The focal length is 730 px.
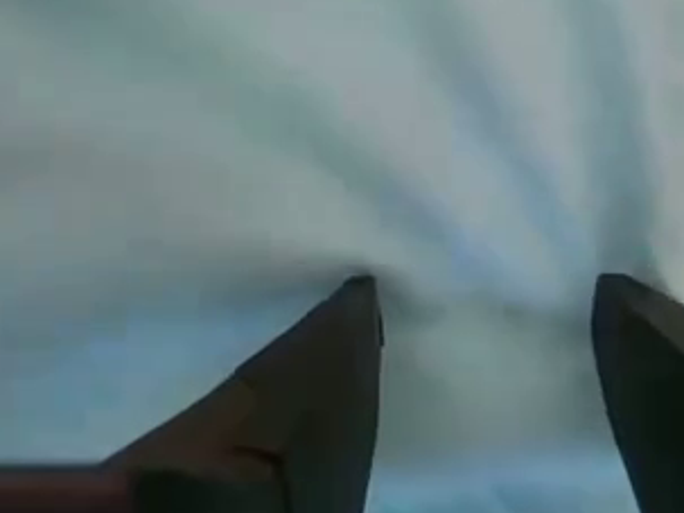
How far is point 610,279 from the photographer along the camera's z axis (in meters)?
0.101

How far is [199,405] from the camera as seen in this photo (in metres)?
0.071

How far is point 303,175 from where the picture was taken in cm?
11.3

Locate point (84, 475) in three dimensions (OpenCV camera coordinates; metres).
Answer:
(-0.013, 0.011, 0.038)

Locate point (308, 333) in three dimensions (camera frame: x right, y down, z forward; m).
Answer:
(-0.004, 0.009, 0.086)

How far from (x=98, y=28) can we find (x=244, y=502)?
0.083 meters

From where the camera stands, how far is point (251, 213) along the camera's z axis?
11.3 centimetres

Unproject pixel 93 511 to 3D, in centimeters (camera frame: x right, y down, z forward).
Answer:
(-1.2, 1.2, 3.7)

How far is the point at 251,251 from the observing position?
0.113m

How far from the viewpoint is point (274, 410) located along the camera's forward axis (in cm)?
6.9

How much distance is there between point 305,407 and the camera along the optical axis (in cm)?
6.9

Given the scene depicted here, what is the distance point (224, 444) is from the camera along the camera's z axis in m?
0.064

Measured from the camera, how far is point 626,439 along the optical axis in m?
0.094
